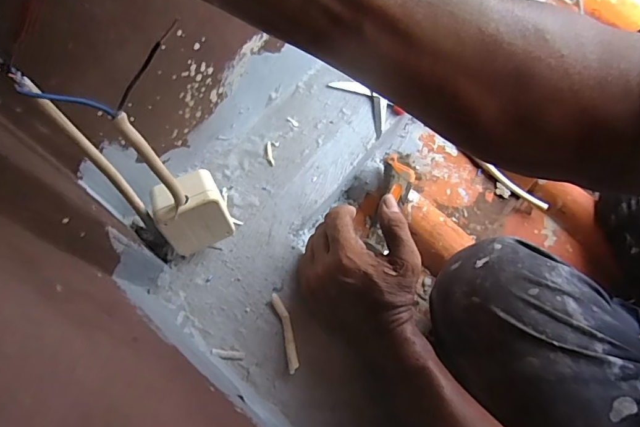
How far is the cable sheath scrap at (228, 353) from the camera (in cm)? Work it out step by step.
Endpoints: (211, 352), (245, 356)
True size ~ 3.1 cm
Apparent size = sqrt((245 - 211)**2 + (356 - 352)**2) = 34 px
Focal length ~ 420 px
Distance from the camera = focal length * true size / apparent size = 420 * 3.1 / 34 = 38.3 cm
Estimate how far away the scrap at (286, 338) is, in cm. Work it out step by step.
Endpoints: (274, 292), (295, 373)
True size ~ 8.1 cm
Apparent size = sqrt((295 - 274)**2 + (373 - 292)**2) = 84 px
Distance from the camera = focal length * true size / apparent size = 420 * 8.1 / 84 = 40.5 cm
